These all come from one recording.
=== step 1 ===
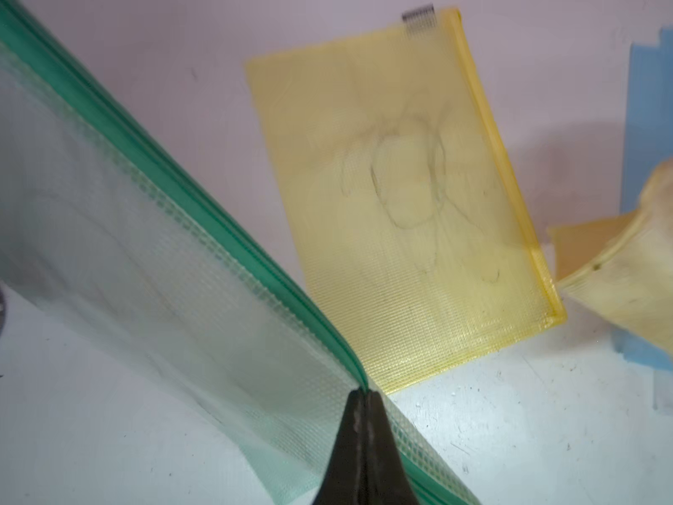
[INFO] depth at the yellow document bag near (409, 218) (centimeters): 29
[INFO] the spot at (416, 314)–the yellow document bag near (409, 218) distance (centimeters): 9
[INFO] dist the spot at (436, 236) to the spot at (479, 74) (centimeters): 19
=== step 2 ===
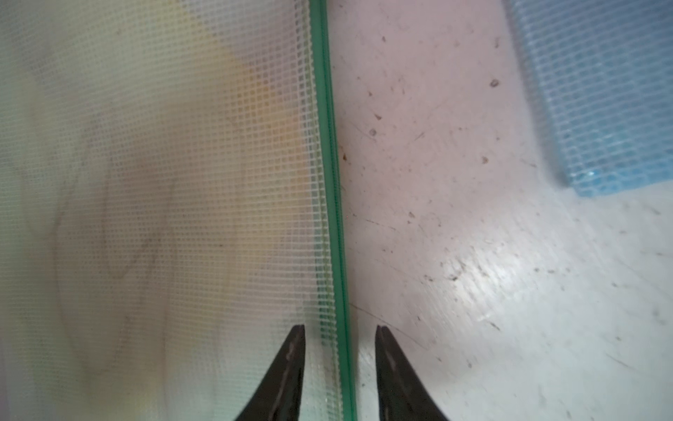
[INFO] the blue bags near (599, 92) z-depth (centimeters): 8
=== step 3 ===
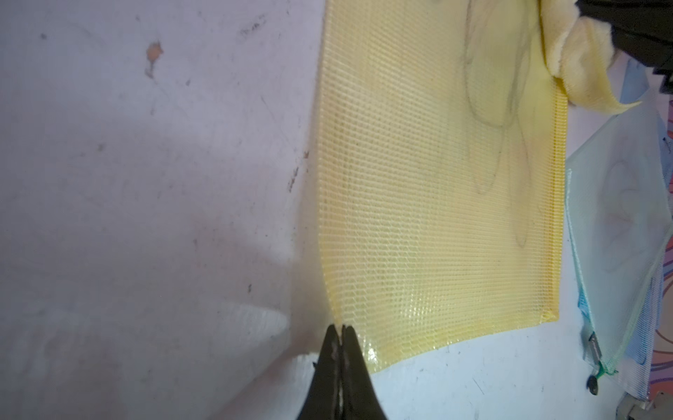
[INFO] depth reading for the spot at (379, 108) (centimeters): 11
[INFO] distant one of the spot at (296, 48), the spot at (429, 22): spot at (429, 22)
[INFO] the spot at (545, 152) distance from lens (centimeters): 20
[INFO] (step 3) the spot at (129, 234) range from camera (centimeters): 7
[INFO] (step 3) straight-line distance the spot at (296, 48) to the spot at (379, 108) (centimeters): 4
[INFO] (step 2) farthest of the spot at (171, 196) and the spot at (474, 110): spot at (171, 196)
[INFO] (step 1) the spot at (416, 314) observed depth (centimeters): 28
